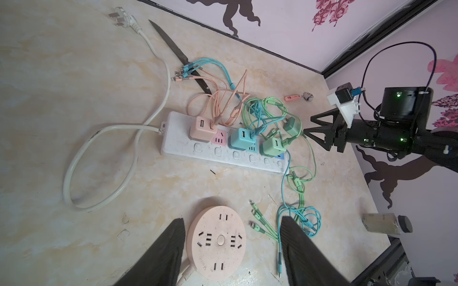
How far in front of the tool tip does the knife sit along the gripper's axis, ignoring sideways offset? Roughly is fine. 38 cm.
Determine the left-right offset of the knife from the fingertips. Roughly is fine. Left 15 cm.
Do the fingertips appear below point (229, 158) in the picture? Yes.
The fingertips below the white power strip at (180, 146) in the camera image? Yes.
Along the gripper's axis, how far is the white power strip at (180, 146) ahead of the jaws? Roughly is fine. 19 cm.
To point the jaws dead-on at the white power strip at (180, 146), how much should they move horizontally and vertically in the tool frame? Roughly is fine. Left 9 cm / down 6 cm.
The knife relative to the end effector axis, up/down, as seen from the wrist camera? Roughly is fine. Up 11 cm.
